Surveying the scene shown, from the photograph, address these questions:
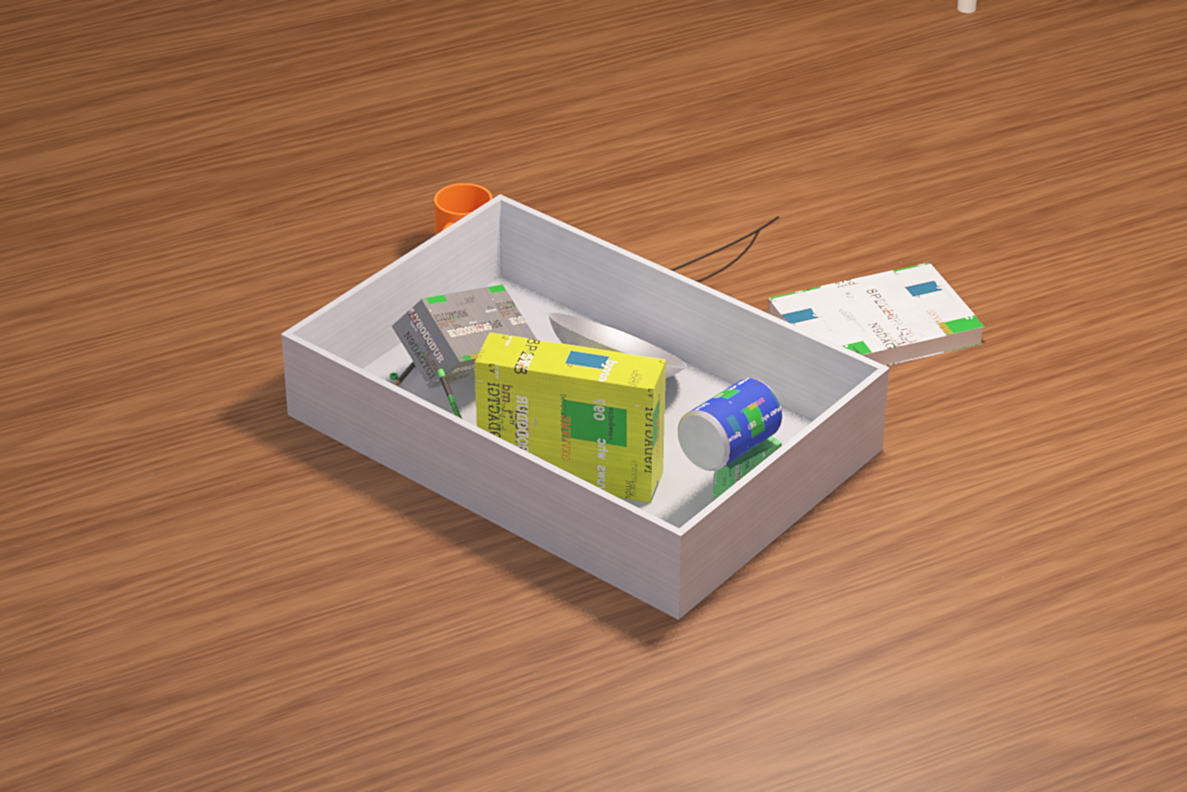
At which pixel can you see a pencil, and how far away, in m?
(449, 393), 3.285 m

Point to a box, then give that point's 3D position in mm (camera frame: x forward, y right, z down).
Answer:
[457,330], at (3324, -162, -78)

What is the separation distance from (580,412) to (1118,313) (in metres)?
0.790

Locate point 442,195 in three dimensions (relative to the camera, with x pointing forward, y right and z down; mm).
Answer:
(3624, -196, -261)

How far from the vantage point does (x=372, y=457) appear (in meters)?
3.320

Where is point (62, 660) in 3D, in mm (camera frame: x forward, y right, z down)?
(3032, -577, 288)

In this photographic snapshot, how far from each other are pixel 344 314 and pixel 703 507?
510 mm

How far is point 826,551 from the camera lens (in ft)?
10.446

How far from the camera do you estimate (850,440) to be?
10.695 ft

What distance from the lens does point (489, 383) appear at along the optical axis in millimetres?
3208

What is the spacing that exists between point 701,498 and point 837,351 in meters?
0.240

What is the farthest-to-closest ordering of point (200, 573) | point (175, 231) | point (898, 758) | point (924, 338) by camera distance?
point (175, 231) → point (924, 338) → point (200, 573) → point (898, 758)

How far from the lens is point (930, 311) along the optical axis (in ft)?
11.564

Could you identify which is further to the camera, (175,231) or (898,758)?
(175,231)

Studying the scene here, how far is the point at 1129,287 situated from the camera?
11.867ft

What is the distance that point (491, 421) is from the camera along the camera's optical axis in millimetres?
3239

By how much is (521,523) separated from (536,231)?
50.2 centimetres

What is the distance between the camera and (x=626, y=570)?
10.194ft

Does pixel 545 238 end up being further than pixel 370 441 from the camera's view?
Yes
